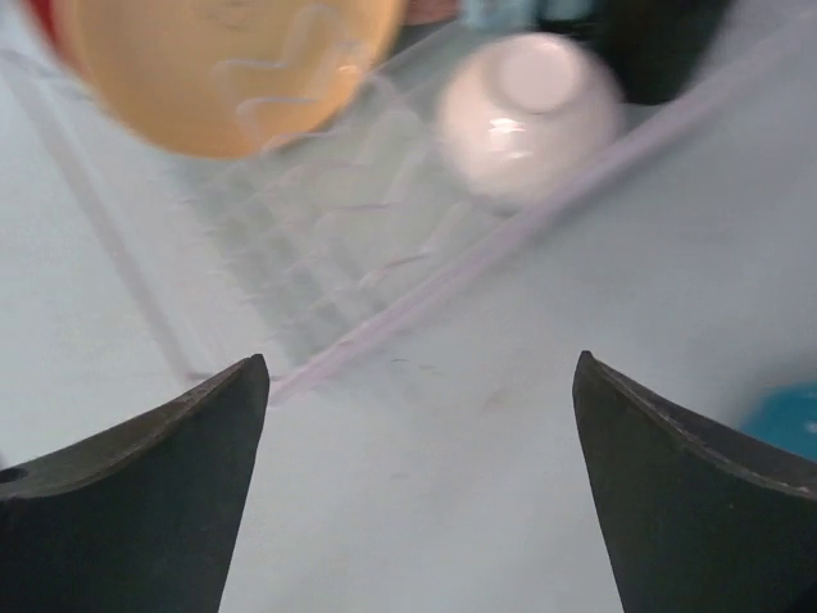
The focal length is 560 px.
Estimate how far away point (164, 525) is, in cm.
8.9
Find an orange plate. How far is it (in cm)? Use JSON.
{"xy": [146, 45], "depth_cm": 29.7}
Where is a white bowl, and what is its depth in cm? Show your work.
Pixel: (527, 116)
Edge pixels: (455, 166), (594, 59)
Apparent span = √((594 - 455)² + (166 - 59)²) = 175 px
True span ≈ 10.0 cm
Depth = focal length × true span / apparent span = 560 × 10.0 / 175 = 32.0 cm
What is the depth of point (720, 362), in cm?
35.0
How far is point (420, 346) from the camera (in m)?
0.369
